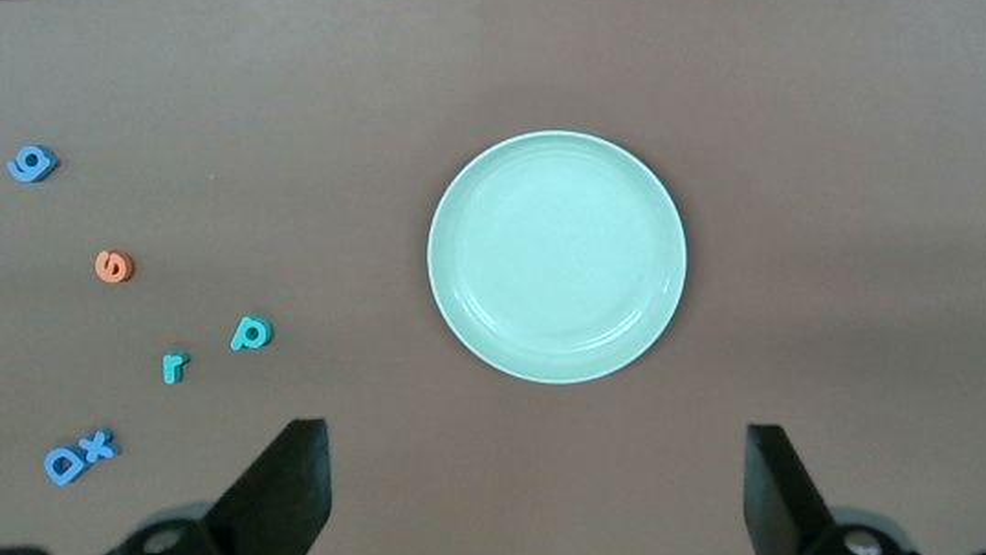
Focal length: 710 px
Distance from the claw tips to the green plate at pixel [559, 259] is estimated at 15.7 inches.
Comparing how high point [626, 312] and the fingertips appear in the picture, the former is higher.
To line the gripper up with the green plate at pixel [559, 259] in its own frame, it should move 0.4 inches to the left and 1.8 inches down.
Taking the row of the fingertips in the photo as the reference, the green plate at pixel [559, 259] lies above it.
